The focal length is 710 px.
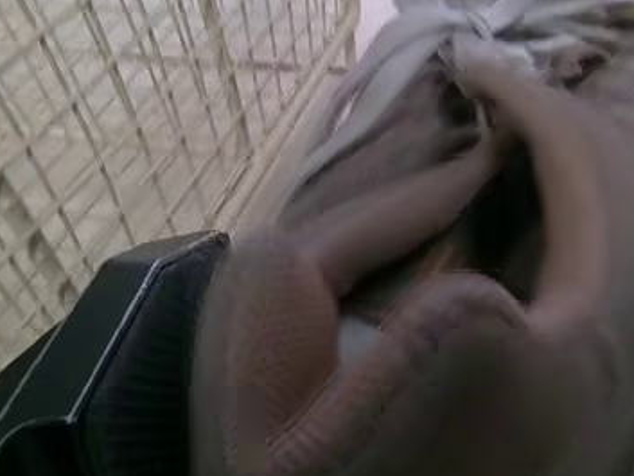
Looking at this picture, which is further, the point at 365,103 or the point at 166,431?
the point at 365,103

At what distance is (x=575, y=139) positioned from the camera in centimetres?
8.8

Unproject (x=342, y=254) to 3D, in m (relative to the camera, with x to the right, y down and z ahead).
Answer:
(0.003, 0.002, 0.082)

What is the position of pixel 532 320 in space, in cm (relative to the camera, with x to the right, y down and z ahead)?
(2.1, 0.8, 6.5)

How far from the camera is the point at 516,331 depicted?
0.202 feet

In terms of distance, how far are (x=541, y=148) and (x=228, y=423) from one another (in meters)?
0.051

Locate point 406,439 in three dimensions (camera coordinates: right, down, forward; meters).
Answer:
(0.008, 0.017, 0.059)

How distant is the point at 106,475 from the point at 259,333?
0.019 meters

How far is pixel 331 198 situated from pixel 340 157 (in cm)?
1.0

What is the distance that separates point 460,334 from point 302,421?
17 mm

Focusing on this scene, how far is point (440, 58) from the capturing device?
0.114 meters

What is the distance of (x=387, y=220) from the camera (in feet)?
0.283

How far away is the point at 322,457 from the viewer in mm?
61

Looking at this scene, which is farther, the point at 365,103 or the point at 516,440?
the point at 365,103

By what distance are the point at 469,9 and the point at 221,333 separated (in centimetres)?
8.6

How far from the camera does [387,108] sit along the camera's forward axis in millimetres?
110

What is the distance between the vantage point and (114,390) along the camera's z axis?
65 mm

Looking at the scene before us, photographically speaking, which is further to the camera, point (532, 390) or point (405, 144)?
point (405, 144)

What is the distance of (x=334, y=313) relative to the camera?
0.249ft

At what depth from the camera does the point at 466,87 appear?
0.104 metres
